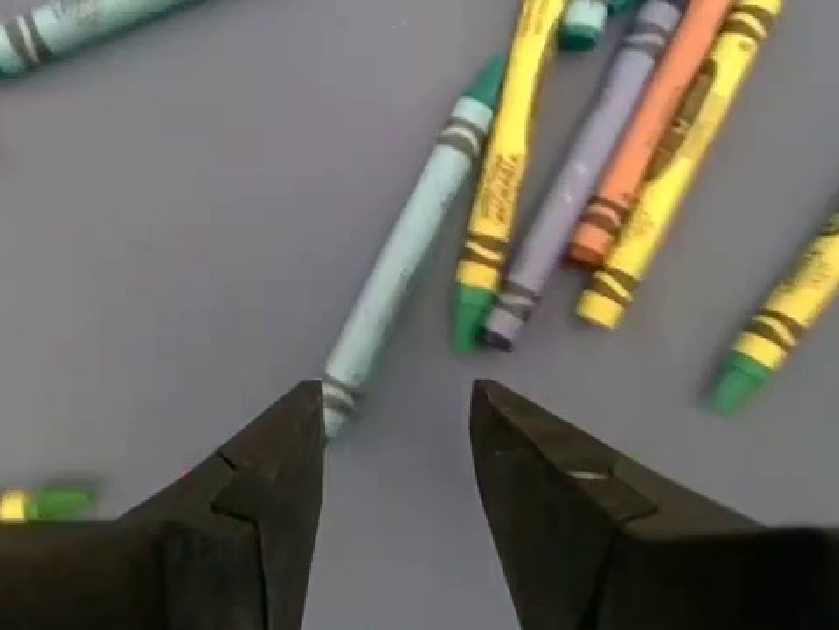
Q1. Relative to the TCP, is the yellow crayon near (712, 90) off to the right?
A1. Yes

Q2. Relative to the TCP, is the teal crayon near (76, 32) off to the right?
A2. No

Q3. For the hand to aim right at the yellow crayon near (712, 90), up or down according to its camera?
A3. Up

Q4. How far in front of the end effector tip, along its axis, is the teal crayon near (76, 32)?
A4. 42 mm

